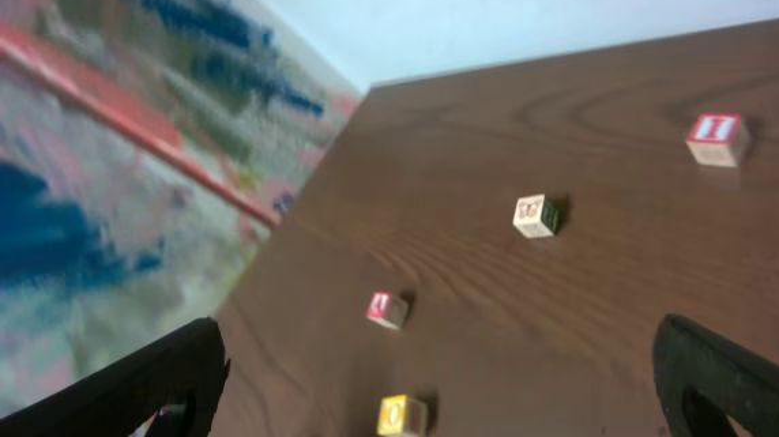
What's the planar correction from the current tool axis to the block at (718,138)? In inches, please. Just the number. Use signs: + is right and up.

+8.4, -1.2

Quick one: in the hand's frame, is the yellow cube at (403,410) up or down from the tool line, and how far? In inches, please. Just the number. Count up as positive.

-10.3

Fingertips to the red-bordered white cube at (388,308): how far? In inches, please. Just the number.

15.9

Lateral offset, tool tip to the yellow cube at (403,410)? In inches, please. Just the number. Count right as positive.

-1.0

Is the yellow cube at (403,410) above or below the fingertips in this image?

below

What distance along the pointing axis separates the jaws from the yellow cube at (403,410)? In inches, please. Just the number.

7.7

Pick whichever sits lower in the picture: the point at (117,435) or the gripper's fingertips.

the point at (117,435)

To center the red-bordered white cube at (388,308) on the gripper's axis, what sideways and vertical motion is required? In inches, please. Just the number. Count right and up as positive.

-1.9, -9.7

